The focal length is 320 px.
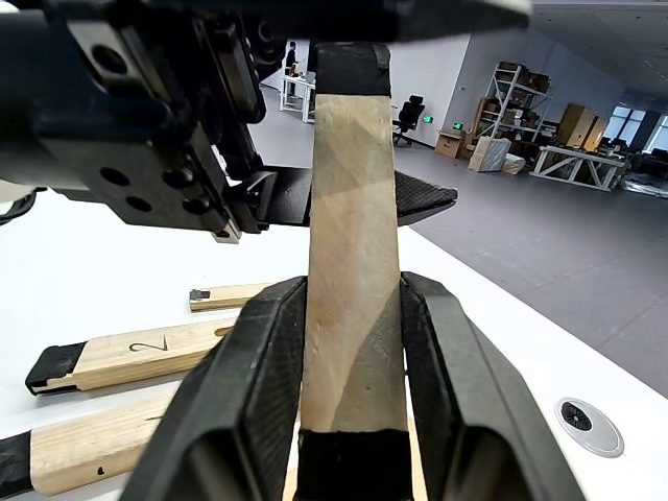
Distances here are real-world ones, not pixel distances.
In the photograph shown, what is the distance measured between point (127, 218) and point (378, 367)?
85mm

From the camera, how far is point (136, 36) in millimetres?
66

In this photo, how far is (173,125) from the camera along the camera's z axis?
0.239 feet

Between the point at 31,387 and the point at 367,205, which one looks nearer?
the point at 367,205

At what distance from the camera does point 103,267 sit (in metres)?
0.36

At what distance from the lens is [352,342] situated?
87 millimetres

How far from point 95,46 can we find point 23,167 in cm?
4.7

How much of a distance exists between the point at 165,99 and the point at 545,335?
45.5cm

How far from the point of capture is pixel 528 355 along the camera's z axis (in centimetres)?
35.9

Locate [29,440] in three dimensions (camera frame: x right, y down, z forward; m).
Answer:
(-0.176, 0.097, 0.173)

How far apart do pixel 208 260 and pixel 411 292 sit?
0.38 m

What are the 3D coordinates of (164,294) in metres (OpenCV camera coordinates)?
(-0.193, 0.030, 0.338)

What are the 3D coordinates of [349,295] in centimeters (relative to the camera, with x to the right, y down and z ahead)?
(0.1, 0.9, 9.3)

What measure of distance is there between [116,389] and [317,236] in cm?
23.6

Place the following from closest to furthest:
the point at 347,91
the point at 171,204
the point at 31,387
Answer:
1. the point at 171,204
2. the point at 347,91
3. the point at 31,387

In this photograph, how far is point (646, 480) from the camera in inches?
9.71

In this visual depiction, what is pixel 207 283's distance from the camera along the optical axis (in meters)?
0.37

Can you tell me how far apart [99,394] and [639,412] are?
0.48 m

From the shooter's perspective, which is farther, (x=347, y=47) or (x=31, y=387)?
(x=31, y=387)

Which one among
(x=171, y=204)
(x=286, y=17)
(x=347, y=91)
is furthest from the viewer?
(x=347, y=91)

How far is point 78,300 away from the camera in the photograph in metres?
0.31

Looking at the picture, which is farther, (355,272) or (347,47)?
(347,47)

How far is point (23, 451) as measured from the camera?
168 mm
